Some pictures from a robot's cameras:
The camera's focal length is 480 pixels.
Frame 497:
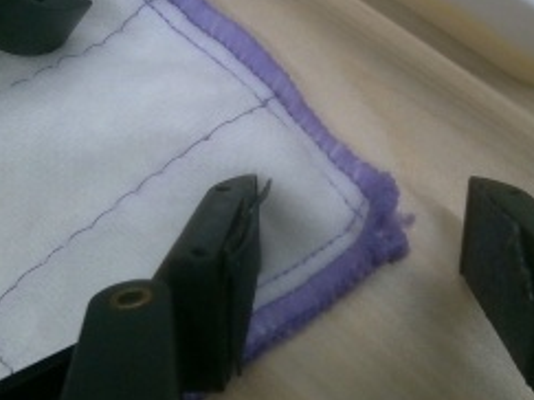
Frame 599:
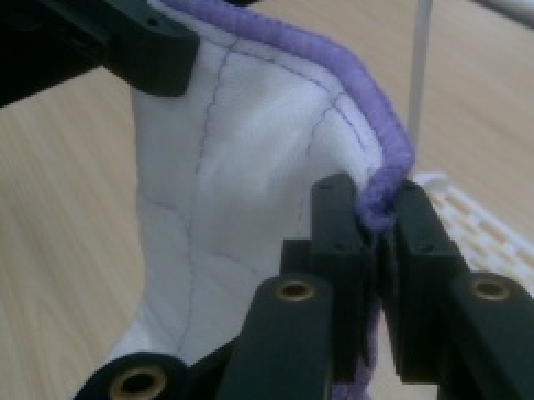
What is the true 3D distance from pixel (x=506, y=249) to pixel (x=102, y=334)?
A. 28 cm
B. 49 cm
A.
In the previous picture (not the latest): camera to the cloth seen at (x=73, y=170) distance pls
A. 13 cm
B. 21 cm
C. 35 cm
A.
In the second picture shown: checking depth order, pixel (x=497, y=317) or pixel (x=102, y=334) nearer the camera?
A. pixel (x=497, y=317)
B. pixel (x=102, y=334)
A.
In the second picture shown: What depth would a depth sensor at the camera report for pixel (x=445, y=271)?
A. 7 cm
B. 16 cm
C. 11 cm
A.
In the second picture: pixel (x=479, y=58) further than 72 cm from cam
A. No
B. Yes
A.
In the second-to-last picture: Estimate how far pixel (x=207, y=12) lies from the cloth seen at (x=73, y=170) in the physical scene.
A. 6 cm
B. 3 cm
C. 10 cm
A.
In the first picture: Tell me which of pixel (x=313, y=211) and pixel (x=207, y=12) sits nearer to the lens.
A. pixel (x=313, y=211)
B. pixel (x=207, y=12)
A.
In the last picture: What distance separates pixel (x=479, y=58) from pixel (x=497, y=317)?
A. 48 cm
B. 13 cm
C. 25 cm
A.
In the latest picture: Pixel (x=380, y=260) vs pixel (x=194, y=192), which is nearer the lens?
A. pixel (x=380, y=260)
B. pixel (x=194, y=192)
A.
